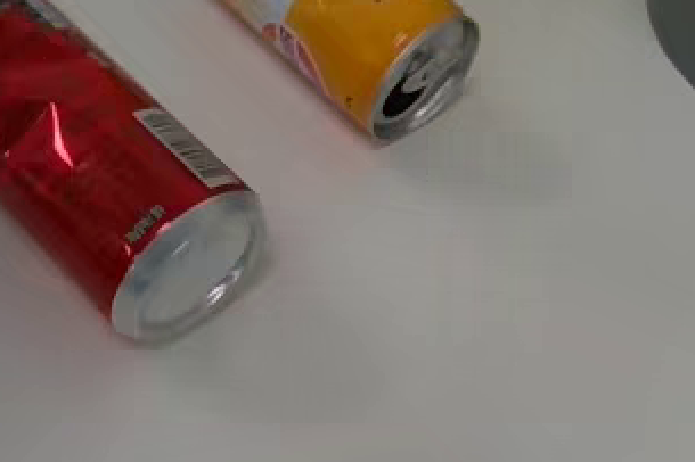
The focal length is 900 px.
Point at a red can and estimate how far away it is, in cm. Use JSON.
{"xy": [156, 228], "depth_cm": 22.0}
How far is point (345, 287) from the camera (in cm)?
28.5
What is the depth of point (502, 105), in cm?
35.0
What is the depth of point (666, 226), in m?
0.334
